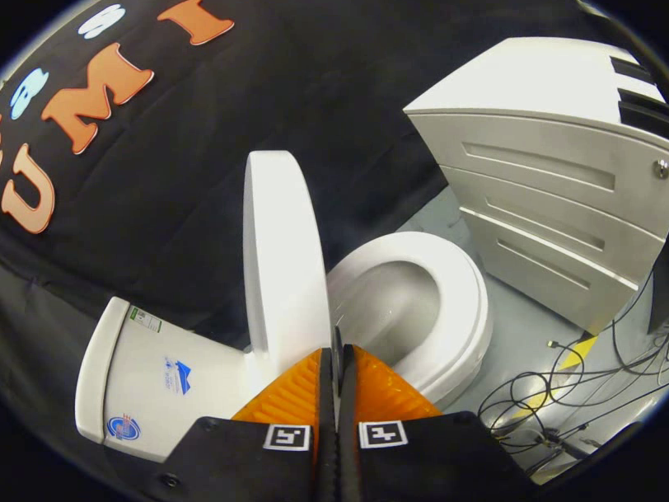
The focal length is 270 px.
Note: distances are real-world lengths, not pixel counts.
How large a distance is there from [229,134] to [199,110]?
0.465 feet

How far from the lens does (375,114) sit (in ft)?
2.809

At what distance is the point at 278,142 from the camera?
809mm

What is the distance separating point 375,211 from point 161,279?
925 millimetres

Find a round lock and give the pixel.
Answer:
(661,169)

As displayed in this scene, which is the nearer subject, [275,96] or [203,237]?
[275,96]

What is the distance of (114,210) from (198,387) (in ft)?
2.474

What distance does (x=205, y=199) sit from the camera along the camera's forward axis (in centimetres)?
81.9

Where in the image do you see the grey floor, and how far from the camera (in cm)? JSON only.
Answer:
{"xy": [526, 325], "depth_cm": 47.5}

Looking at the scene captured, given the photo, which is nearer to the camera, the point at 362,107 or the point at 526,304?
the point at 526,304

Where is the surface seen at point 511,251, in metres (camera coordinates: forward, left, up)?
(0.410, -0.316, -0.004)

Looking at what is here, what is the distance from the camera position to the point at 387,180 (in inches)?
40.36

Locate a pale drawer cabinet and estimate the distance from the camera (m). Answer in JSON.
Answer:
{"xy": [554, 185], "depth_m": 0.217}

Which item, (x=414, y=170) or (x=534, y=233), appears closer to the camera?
(x=534, y=233)

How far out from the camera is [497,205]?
13.86 inches

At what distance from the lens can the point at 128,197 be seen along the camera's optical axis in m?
0.696

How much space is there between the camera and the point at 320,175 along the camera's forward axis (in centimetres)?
92.2

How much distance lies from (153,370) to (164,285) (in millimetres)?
703

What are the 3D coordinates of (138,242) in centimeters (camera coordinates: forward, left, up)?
(79.4, 71.0, 2.9)

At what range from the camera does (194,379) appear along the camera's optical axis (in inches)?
14.92
